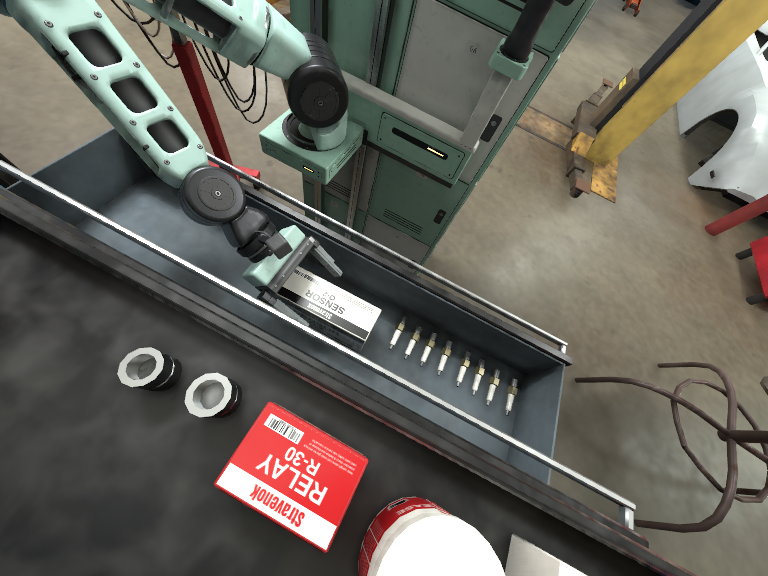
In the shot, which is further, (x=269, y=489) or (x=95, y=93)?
(x=95, y=93)

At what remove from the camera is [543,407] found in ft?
1.72

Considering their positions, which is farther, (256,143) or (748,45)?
(748,45)

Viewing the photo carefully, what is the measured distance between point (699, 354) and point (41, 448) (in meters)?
2.69

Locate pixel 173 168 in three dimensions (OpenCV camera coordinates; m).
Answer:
(-0.256, -0.145, 0.340)

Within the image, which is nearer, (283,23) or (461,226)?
(283,23)

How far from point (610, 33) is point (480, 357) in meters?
5.83

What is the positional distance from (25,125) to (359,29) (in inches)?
80.05

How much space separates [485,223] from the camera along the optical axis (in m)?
1.83

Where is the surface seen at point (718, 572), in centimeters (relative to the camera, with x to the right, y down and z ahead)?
(144.7, 123.1, 120.9)

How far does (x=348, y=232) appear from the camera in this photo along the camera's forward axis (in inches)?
22.34

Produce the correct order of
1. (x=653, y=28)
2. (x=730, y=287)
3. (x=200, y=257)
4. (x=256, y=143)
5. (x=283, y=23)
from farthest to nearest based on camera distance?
(x=653, y=28) > (x=730, y=287) > (x=256, y=143) > (x=200, y=257) > (x=283, y=23)

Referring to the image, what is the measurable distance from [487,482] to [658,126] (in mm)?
4355

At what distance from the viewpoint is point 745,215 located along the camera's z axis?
82.79 inches

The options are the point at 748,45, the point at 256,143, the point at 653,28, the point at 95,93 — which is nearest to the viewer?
the point at 95,93

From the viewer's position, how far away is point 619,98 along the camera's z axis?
6.779 feet

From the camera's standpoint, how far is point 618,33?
13.188 ft

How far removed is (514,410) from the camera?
594 mm

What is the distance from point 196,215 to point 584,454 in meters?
1.75

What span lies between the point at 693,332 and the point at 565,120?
6.750 ft

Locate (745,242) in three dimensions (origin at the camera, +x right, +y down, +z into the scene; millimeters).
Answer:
(3054, -384, 2360)

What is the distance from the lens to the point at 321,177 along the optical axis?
626mm

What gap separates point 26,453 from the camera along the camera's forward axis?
21.3cm
